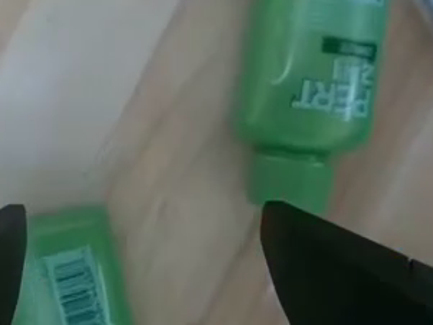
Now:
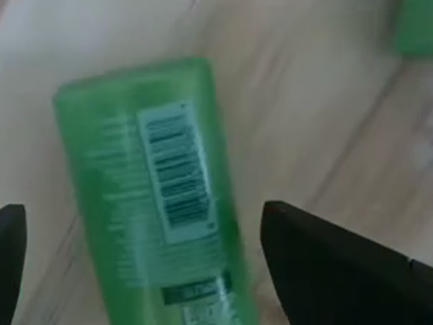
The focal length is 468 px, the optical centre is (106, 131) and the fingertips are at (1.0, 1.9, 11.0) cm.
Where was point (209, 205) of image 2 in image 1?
out of view
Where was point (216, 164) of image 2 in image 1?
[113, 296]
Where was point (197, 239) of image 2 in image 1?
out of view
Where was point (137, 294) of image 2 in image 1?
out of view
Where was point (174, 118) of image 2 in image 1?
[76, 261]
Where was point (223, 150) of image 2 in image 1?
[121, 283]
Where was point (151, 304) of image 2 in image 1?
out of view
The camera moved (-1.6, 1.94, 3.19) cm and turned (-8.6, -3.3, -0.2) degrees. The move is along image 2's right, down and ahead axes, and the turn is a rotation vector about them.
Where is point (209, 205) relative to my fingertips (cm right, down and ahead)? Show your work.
In image 1: out of view, so can't triangulate
Depth ~ 10.6 cm
Right of the camera = (x - centre x) * depth / focal length = (209 - 106) * 10.6 / 468 = 2.3 cm
Down from the camera = (y - centre y) * depth / focal length = (205 - 131) * 10.6 / 468 = 1.7 cm
From the fingertips = (right, down, depth) - fingertips = (2.3, 1.7, 10.6) - (1.0, 1.9, 11.0) = (1.3, -0.2, -0.4) cm
If I closed now, would that point be between the fingertips? yes
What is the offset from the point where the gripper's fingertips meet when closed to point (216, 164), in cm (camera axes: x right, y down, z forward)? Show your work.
In image 1: (113, 296)
Lens distortion: small
With the camera's turn undone = (113, 296) rotated by (8.6, 3.3, 0.2) degrees = (139, 221)
Disparity in x = 139 - 216 = -77 px
Pixels from centre = 139 - 106 = 33 px
Depth = (focal length * move right - pixels from centre * move ahead) / disparity = (468 * (-1.6) - 33 * 3.19) / (-77) = (-748.8 - 105.27) / (-77) = -854.07 / (-77) = 11.1 cm
Right of the camera = (x - centre x) * depth / focal length = (216 - 106) * 11.1 / 468 = 2.6 cm
Down from the camera = (y - centre y) * depth / focal length = (164 - 131) * 11.1 / 468 = 0.8 cm
From the fingertips = (right, down, depth) - fingertips = (2.6, 0.8, 11.1) - (1.0, 1.9, 11.0) = (1.6, -1.1, 0.1) cm
If I closed now, would that point be between the fingertips? maybe
